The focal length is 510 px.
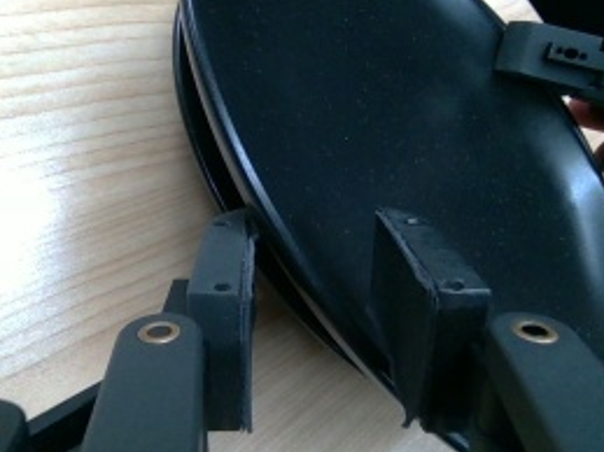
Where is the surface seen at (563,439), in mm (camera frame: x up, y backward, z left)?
(-22, -54, -27)

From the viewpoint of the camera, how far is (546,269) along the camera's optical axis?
0.706ft

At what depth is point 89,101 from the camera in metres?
0.153

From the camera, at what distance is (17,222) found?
0.127 metres

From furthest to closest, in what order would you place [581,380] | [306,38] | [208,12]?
[306,38] → [208,12] → [581,380]

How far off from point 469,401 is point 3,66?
0.148 metres

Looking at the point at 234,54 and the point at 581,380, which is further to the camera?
the point at 234,54

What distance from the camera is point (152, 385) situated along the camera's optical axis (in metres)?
0.059

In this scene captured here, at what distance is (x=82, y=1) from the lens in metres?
0.167

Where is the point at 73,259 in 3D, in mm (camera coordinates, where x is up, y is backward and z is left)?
(-9, -132, 61)

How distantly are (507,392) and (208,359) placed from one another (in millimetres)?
41

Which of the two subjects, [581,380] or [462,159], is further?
[462,159]

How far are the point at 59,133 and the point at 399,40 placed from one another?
14.4 centimetres

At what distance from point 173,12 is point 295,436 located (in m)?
0.156

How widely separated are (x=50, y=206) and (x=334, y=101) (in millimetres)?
103

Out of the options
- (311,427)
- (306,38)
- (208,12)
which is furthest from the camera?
(306,38)

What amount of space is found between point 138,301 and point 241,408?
0.071m

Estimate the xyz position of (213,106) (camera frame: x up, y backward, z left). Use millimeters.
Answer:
(24, -101, 18)

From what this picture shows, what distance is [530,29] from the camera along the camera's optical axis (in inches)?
8.87

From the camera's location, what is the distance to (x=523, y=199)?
0.227 meters

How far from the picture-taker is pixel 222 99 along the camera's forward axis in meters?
0.102

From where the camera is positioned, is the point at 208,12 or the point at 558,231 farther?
the point at 558,231

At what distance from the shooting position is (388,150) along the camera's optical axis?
0.194 metres
